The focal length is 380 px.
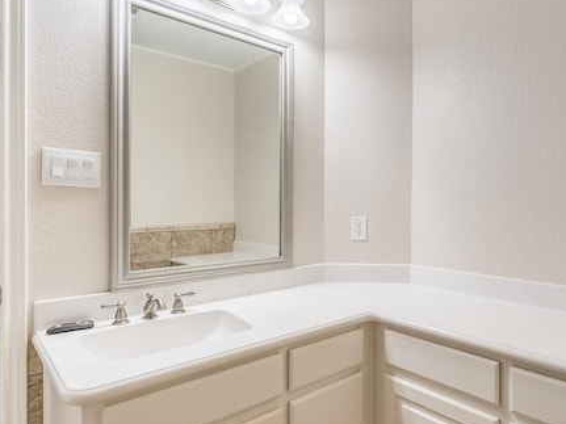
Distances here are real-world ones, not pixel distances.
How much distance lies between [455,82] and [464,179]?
439 mm

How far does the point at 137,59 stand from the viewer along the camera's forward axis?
1.43 meters

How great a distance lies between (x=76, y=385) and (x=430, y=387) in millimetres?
982

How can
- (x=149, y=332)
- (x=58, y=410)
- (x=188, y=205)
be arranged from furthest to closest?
(x=188, y=205) > (x=149, y=332) > (x=58, y=410)

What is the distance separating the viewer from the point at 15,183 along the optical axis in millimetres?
1214

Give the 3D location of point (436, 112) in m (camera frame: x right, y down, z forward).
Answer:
(0.72, -0.46, 1.72)

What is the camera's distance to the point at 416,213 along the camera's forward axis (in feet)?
5.90

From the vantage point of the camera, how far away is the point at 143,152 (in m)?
1.45

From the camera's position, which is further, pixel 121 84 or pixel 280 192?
pixel 280 192

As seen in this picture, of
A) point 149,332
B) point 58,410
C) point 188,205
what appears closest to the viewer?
point 58,410

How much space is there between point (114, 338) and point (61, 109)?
0.73 m

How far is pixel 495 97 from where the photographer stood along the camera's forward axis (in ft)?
4.91

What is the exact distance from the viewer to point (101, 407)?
0.88 meters

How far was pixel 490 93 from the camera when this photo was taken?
1515 mm

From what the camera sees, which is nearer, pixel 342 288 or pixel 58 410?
pixel 58 410

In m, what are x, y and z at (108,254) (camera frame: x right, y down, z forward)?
(-0.57, 0.14, 1.36)

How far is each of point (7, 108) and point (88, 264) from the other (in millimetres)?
507

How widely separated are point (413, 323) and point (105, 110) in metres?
1.24

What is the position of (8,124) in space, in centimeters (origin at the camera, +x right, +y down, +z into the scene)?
(-77, -25, 121)

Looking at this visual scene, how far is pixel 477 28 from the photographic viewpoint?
5.16 feet

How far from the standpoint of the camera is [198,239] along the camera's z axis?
1596 millimetres

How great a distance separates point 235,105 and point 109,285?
0.86m

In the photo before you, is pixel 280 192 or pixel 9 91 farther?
pixel 280 192
